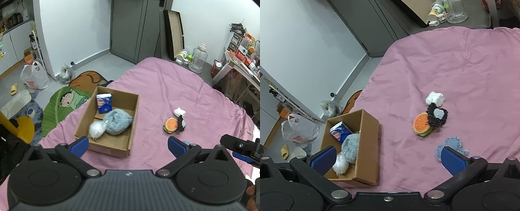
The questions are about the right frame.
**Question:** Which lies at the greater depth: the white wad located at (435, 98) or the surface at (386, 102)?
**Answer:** surface at (386, 102)

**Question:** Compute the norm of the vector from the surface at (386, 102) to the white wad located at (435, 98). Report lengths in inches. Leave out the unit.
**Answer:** 7.3

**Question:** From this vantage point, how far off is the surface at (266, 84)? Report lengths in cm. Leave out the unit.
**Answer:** 187.8

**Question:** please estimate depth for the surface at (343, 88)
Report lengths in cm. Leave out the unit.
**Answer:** 161.8

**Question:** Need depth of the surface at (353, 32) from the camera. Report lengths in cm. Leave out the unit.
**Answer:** 161.9

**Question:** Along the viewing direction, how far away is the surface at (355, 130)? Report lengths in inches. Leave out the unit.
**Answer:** 20.7

